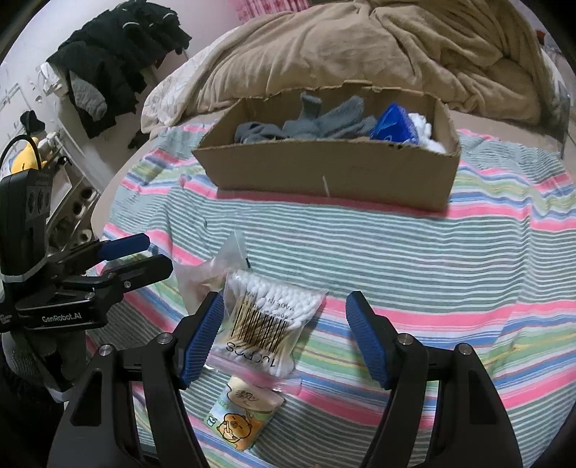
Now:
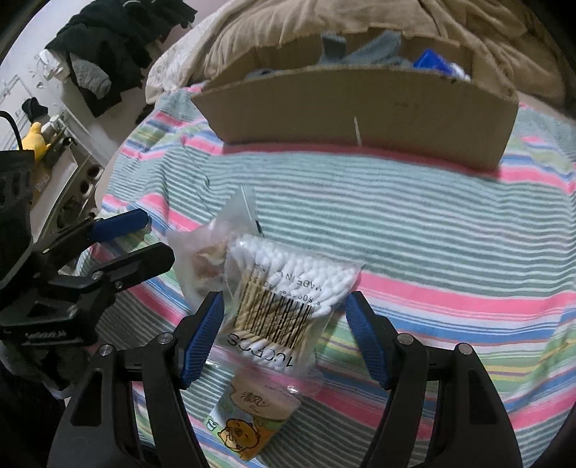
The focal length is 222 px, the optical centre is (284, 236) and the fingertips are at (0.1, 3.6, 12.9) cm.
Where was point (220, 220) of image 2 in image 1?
[219, 258]
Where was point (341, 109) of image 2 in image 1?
[312, 170]
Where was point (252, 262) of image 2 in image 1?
[244, 291]
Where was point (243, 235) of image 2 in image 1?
[237, 271]
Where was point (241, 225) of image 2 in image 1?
[235, 262]
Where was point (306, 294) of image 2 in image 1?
[283, 313]
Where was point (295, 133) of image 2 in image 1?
[277, 185]
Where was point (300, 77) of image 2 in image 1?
[280, 145]
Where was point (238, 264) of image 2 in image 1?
[234, 292]
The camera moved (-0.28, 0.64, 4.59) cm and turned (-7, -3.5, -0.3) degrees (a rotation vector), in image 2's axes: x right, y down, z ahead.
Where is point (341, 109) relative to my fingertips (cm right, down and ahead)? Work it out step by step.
Same point in image 1: (312, 170)
Lens distortion: too large to triangulate
Depth ≈ 12.7 cm
Right of the camera ≈ 3.8 cm
Down from the camera ≈ -8.4 cm
From the fingertips = (right, down, depth) − fingertips = (3.8, -8.4, 12.7) − (0.1, 3.6, 12.9) = (3.7, -12.0, -0.2) cm
Between the fingers? no
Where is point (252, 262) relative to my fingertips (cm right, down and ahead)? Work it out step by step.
Same point in image 1: (244, 291)
Lens distortion: small
Without the rotation = (244, 291) rotated by (7, 3.5, 0.3) degrees = (258, 262)
Disparity in x = 258 − 252 = 6 px, too small to triangulate
Depth ≈ 11.6 cm
Right of the camera = (x − centre x) × depth / focal length = (252 − 284) × 11.6 / 222 = -1.7 cm
Down from the camera = (y − centre y) × depth / focal length = (262 − 236) × 11.6 / 222 = 1.4 cm
From the fingertips = (right, down, depth) − fingertips = (-1.7, 1.4, 11.6) − (0.1, 3.6, 12.9) = (-1.8, -2.2, -1.3) cm
Between the fingers? no
